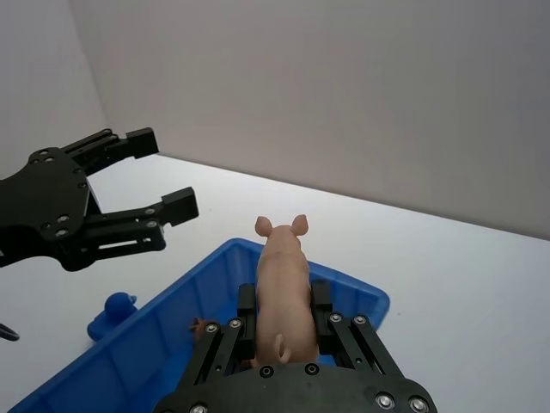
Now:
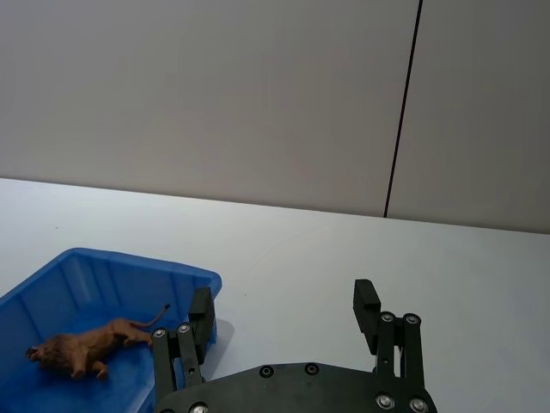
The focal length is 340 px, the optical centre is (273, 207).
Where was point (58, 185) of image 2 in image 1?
[209, 168]
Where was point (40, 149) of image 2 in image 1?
[200, 133]
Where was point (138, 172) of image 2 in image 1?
[284, 163]
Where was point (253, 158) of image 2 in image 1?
[412, 160]
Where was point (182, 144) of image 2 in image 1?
[334, 139]
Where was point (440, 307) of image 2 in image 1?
out of view
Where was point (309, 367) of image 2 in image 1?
on the gripper
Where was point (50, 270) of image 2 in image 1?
[216, 257]
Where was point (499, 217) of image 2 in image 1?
out of view
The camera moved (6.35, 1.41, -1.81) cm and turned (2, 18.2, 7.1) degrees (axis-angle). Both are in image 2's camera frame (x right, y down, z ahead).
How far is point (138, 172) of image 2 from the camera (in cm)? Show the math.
Match in image 1: (284, 163)
Lens distortion: small
With the camera's turn undone = (284, 163) rotated by (-2, -18.2, -7.1) degrees = (169, 179)
Disparity in x = 169 - 138 = 31 px
Pixels from centre = 169 - 273 = -104 px
Depth = (focal length * move right - pixels from centre * move ahead) / disparity = (340 * 6.35 - (-104) * (-1.81)) / 31 = (2159 - 188.24) / 31 = 1970.76 / 31 = 63.6 cm
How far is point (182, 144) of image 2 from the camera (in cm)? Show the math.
Match in image 1: (334, 139)
Lens distortion: small
With the camera's turn undone = (334, 139) rotated by (-2, -18.2, -7.1) degrees = (217, 151)
Disparity in x = 217 - 182 = 35 px
Pixels from centre = 217 - 273 = -56 px
Depth = (focal length * move right - pixels from centre * move ahead) / disparity = (340 * 6.35 - (-56) * (-1.81)) / 35 = (2159 - 101.36) / 35 = 2057.64 / 35 = 58.8 cm
